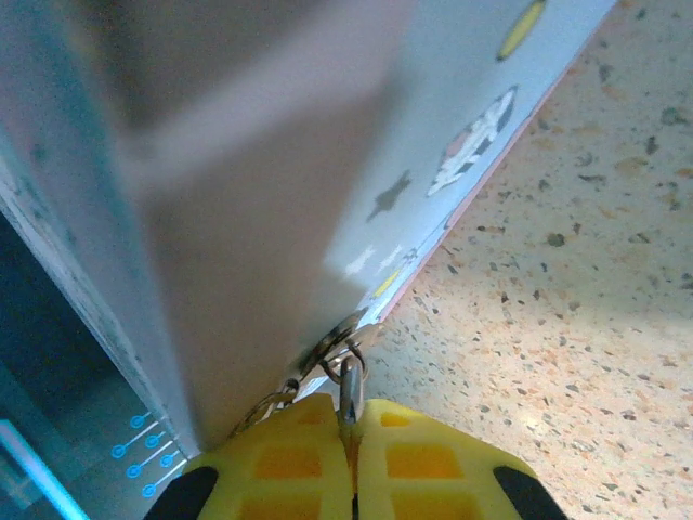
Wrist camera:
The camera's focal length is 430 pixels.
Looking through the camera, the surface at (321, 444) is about 7.0 cm away.
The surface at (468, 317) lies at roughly 11.9 cm from the camera.
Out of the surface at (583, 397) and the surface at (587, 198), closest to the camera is the surface at (587, 198).
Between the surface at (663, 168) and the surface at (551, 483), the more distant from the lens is the surface at (551, 483).
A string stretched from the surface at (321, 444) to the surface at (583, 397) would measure 7.1 cm.
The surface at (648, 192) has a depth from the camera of 7.0 cm.
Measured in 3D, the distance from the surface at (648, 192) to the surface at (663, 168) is 0.5 cm.
